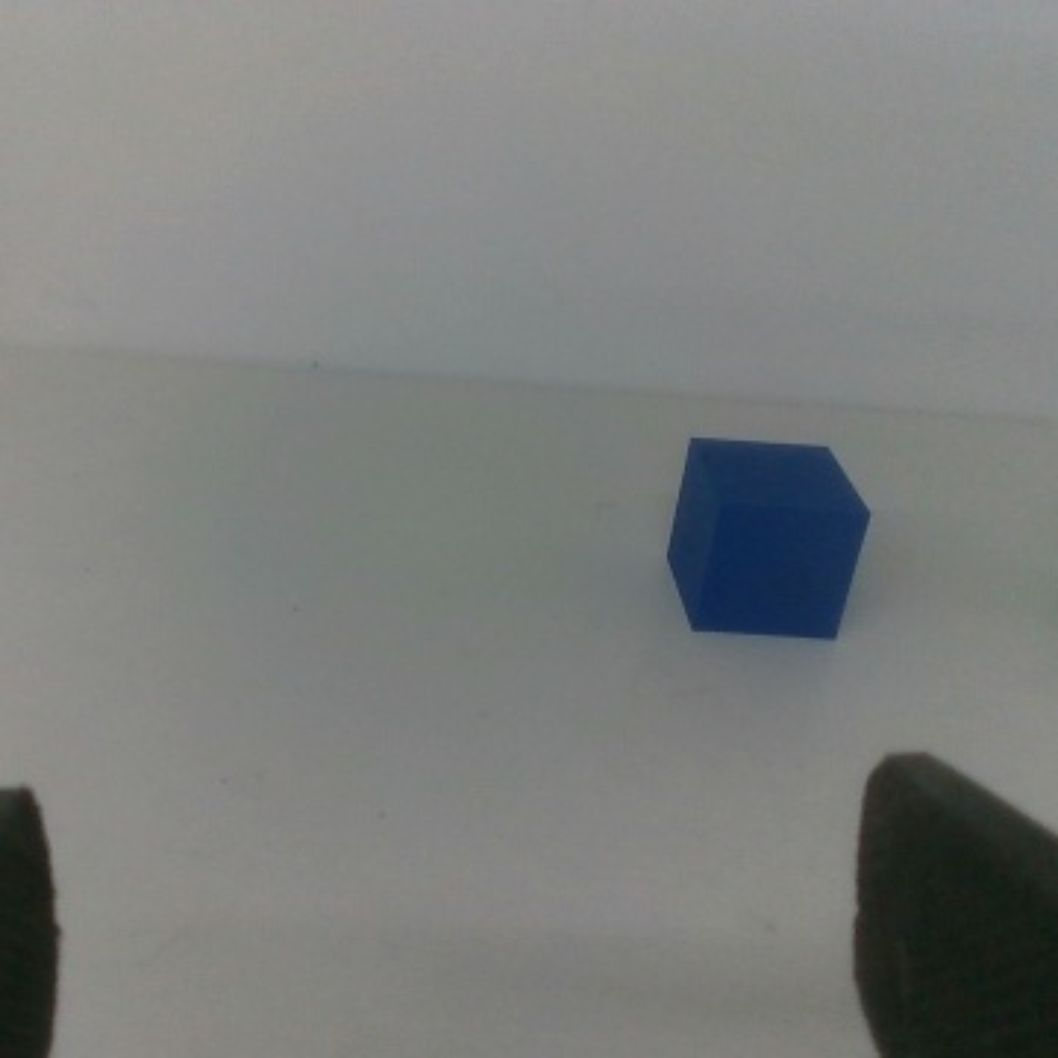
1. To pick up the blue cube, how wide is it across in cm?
6.4 cm
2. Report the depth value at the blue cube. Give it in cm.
43.8 cm
